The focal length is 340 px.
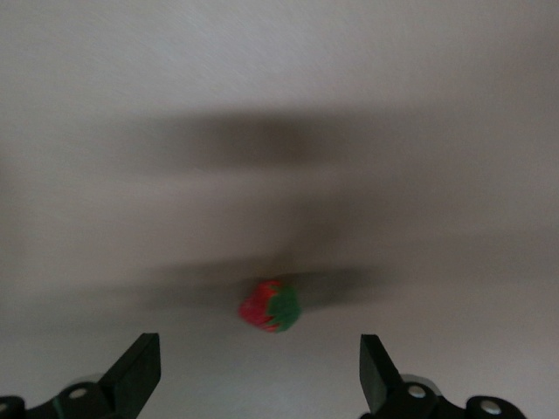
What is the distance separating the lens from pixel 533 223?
0.22 metres

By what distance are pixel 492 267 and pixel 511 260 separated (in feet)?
0.04

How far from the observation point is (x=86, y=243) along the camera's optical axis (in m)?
0.20

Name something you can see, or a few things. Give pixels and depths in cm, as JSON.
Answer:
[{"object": "loose strawberry", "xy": [270, 305], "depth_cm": 20.0}]

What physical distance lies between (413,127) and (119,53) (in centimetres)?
15.9

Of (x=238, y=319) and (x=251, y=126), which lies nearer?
(x=251, y=126)

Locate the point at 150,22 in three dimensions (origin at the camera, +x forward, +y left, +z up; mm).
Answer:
(162, 63, 92)

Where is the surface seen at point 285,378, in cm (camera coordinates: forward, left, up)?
(24.5, -0.2, -12.0)

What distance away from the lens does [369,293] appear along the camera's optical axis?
0.23 m

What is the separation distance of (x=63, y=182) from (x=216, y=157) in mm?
85

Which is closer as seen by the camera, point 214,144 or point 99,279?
point 214,144

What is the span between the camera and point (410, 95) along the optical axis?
0.600 feet

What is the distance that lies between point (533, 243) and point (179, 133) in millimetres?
233

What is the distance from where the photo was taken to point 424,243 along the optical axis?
21.5 cm

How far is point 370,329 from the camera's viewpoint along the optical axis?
0.23 meters

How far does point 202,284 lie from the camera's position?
0.21m

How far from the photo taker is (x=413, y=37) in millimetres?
173

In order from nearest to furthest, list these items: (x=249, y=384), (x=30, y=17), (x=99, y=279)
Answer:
(x=30, y=17) < (x=99, y=279) < (x=249, y=384)
